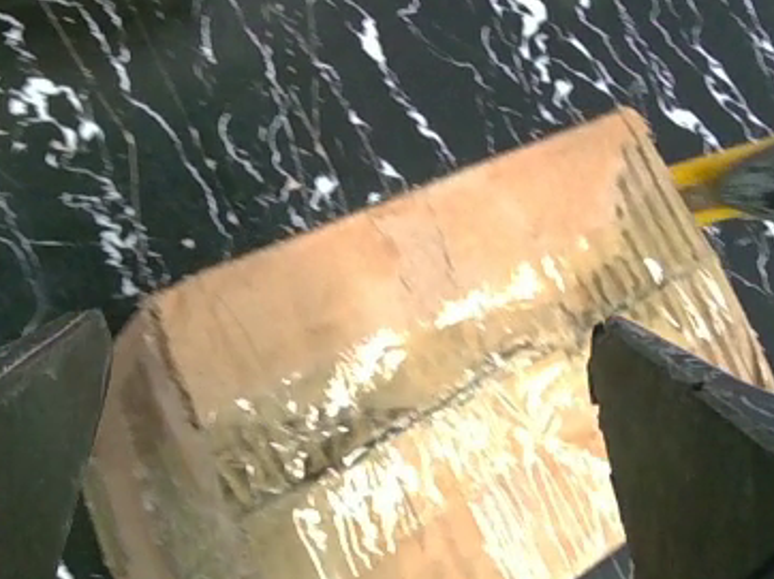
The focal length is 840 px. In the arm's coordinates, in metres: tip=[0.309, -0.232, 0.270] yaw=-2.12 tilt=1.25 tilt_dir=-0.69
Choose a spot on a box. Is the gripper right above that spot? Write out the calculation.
Box: at (349, 473)
Where the gripper would land: (270, 373)
Gap right in the image: about 0.020 m
Gap up in the image: about -0.021 m
Image right, in the arm's axes = (cos(yaw), sin(yaw)) = (cos(-2.12), sin(-2.12)) = (-0.522, -0.853)
Image up, in the arm's axes = (-sin(yaw), cos(yaw)) = (0.853, -0.522)
Move = gap right * image right + gap up * image up = 0.020 * (-0.522, -0.853) + (-0.021) * (0.853, -0.522) = (-0.028, -0.006) m
Target = tip + move = (0.309, -0.232) + (-0.028, -0.006) = (0.281, -0.238) m
Length of the move = sqrt((-0.028)^2 + (-0.006)^2) = 0.029 m
Lined up (within 0.02 m)? 0.029 >= 0.02, so no
